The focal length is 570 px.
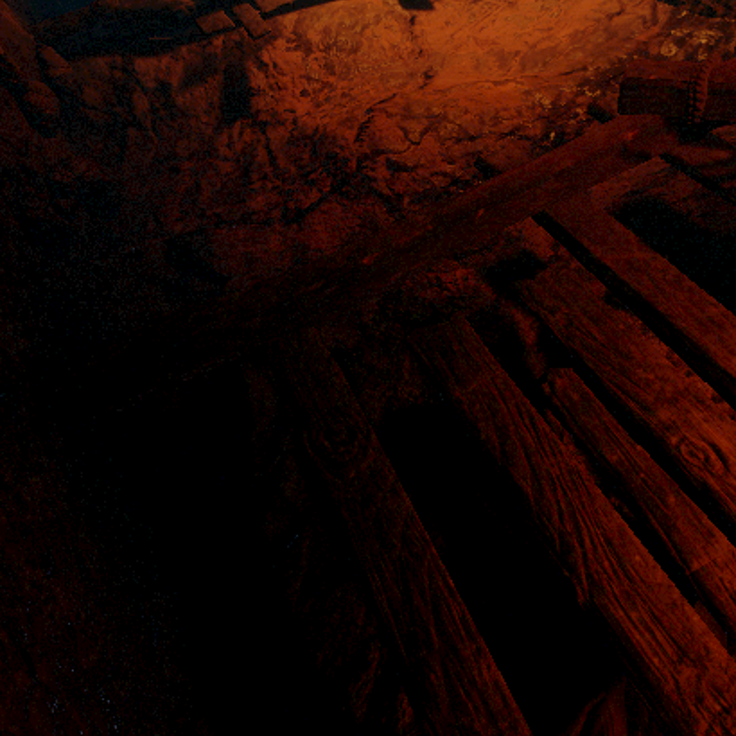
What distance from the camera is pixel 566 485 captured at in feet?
5.71

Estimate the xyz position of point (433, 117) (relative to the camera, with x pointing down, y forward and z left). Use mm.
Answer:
(-1667, 3797, -456)

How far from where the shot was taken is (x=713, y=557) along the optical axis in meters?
1.52

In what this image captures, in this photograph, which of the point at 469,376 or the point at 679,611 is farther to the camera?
the point at 469,376

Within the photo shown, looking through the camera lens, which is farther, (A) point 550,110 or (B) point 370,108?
(B) point 370,108

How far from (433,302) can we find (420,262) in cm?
47

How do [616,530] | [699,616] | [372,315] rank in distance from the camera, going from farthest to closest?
[372,315], [616,530], [699,616]

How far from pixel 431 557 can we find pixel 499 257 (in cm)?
173

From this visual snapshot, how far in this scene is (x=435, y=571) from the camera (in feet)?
5.46

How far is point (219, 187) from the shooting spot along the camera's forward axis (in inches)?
168

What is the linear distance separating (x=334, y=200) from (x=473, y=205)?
1.43m

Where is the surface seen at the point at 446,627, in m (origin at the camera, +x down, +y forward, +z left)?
(0.71, 1.57, -0.22)

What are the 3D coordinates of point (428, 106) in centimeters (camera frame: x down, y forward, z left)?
(-177, 387, -43)

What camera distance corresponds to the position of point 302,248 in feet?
11.1

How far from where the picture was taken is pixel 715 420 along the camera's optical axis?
5.73 feet

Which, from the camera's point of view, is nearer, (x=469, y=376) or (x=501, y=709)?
(x=501, y=709)

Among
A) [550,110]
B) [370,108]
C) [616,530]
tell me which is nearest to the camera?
[616,530]

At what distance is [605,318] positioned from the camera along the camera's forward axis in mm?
2083

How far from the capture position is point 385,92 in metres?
4.26

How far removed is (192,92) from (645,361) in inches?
169

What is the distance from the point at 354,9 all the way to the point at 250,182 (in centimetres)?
199

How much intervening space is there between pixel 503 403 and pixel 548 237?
1.33 m

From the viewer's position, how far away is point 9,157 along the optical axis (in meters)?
3.21
